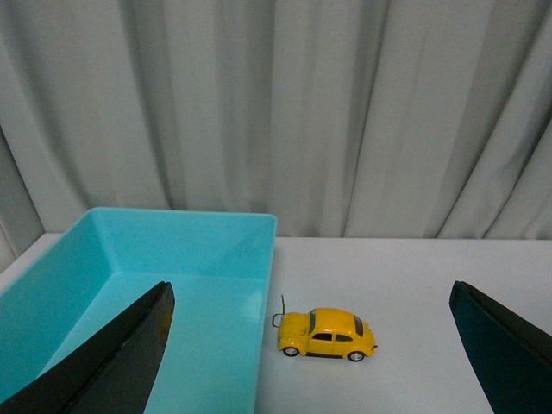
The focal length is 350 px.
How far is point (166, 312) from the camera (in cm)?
9.6
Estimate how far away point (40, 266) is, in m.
0.357
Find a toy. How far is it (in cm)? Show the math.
Location: (329, 332)
Edge pixels: (278, 329), (374, 337)
Span in the image = √((374 - 278)² + (337 - 329)²) = 96 px
Physical span ≈ 10.2 cm
Depth = focal length · physical span / span in the image = 350 · 10.2 / 96 = 37.2 cm
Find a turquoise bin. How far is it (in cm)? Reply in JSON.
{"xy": [213, 256], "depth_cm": 46.6}
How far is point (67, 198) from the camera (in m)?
0.530
